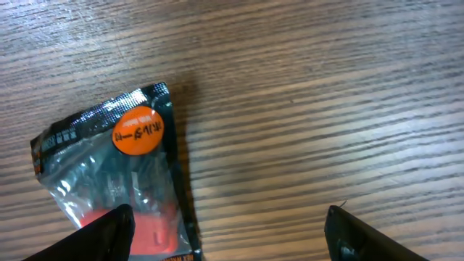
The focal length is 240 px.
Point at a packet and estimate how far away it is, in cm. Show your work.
Location: (106, 165)
Edges: (54, 197), (180, 171)
Apparent size = √((180 − 54)² + (197 − 171)²) = 129 px
Actual size ≈ 5.6 cm
Distance = focal length × actual size ÷ apparent size = 240 × 5.6 ÷ 129 = 10.4 cm
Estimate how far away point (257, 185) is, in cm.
13.4
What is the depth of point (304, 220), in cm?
14.6
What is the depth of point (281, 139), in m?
0.121
